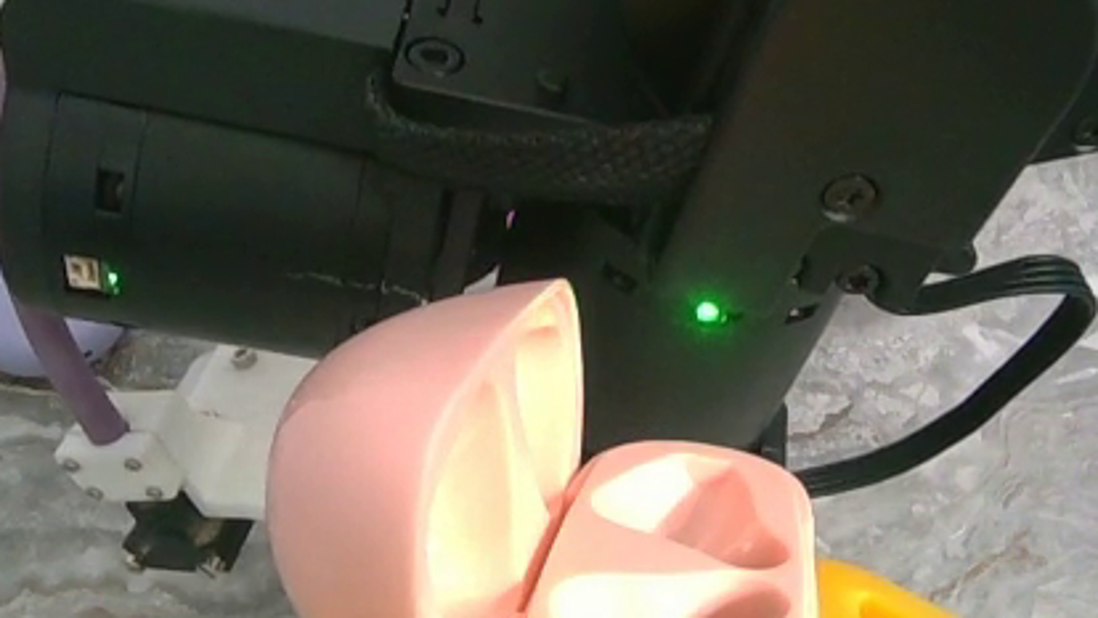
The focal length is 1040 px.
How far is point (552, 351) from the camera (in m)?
0.089
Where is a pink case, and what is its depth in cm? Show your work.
Pixel: (632, 598)
Edge pixels: (287, 586), (815, 586)
Apparent span = 815 - 287 = 528 px
Physical span ≈ 3.7 cm
Depth = focal length × physical span / apparent span = 1040 × 3.7 / 528 = 7.3 cm
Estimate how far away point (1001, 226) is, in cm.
49.6
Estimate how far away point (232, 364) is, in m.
0.209
